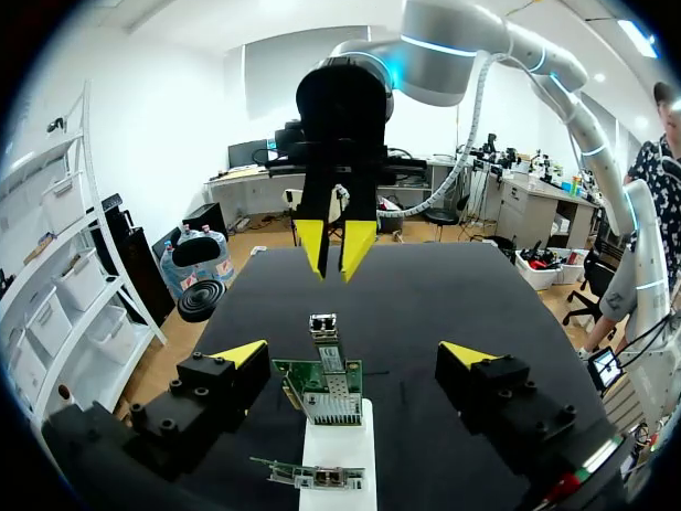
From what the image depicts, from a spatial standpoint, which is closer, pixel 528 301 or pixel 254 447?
pixel 254 447

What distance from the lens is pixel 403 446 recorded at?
191 mm

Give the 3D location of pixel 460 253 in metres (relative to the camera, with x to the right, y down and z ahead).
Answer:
(0.305, -0.007, 0.535)

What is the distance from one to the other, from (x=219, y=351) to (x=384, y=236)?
213.2cm

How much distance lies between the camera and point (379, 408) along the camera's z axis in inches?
9.47

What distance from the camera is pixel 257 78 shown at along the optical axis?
2.244 m

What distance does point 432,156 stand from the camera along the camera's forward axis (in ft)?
7.770

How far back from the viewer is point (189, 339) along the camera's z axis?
1.278 meters

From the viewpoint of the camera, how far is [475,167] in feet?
6.504

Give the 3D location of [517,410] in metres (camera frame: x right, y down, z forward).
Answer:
(0.054, 0.048, 0.044)

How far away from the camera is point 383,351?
32.0 centimetres

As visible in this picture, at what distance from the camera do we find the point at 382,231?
235.0 centimetres

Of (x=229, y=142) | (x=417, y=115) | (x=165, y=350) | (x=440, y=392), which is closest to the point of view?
(x=440, y=392)

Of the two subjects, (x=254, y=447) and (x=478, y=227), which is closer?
(x=254, y=447)

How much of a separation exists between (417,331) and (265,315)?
0.270 meters

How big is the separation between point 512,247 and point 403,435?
1.850 meters

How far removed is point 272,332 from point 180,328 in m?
1.526

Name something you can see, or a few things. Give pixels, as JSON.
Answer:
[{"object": "silver module", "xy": [322, 322]}]
